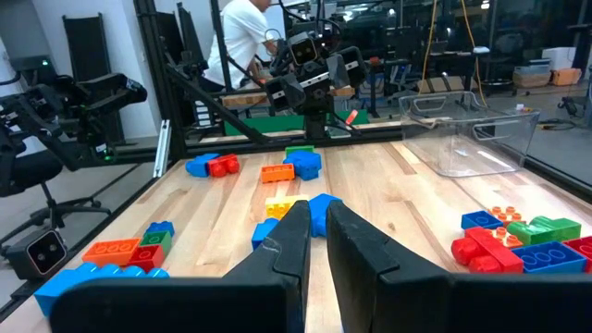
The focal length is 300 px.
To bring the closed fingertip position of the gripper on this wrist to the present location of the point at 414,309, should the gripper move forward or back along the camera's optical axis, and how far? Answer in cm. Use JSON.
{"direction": "back", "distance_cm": 6.2}

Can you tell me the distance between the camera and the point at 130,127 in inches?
177.81

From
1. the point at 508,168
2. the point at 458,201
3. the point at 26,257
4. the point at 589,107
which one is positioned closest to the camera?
the point at 26,257

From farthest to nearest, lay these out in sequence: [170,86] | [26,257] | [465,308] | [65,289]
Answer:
[170,86] > [26,257] > [65,289] > [465,308]

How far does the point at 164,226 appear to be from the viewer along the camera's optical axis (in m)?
0.432

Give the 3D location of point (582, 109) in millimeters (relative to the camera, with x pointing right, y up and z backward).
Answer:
(3329, 628, -3442)

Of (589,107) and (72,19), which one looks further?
(72,19)

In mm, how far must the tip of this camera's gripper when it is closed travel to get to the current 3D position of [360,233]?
32

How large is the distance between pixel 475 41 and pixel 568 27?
4.093 feet

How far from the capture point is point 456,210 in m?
0.433

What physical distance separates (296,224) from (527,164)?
62.1 centimetres

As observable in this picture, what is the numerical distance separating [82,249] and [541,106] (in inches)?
192.19

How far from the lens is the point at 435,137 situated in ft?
1.817

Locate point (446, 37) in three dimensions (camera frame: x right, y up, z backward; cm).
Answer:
(217.8, 181.8, -428.1)

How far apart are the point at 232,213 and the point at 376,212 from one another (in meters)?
0.229

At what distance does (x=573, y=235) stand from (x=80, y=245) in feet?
2.060

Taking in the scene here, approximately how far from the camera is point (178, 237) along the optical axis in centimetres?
44.2

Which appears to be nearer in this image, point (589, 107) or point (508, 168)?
point (508, 168)

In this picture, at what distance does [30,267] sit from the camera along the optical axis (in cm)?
35.9

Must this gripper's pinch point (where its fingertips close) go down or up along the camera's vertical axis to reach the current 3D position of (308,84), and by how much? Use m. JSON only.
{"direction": "up", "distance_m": 0.170}

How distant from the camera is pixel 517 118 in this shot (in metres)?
0.491

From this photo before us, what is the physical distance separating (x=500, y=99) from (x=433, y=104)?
14.995 feet

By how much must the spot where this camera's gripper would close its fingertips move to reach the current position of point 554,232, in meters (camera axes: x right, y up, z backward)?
(0.269, -0.055, -0.210)

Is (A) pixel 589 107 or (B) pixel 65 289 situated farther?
(A) pixel 589 107

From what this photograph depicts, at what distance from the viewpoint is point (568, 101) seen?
141.91 inches

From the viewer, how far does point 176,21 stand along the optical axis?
4214 mm

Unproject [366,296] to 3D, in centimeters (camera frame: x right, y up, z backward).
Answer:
(1.6, -2.9, -6.7)
